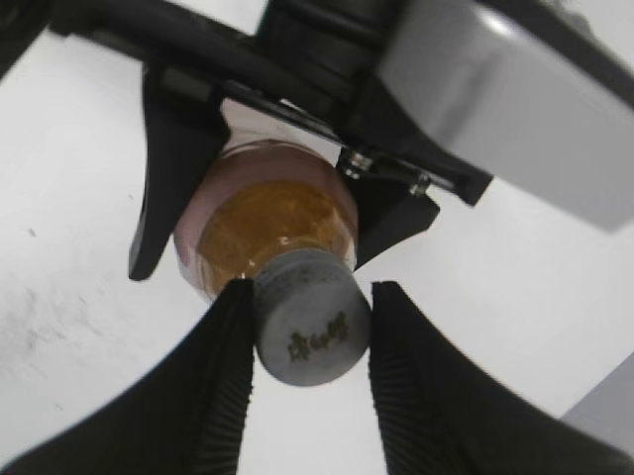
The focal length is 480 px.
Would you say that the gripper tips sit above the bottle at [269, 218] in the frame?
no
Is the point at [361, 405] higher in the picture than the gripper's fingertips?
no
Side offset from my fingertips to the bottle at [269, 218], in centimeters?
left 1.2
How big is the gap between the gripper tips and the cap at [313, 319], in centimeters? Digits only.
1.7
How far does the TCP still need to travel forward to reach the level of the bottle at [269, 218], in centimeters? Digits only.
1.9
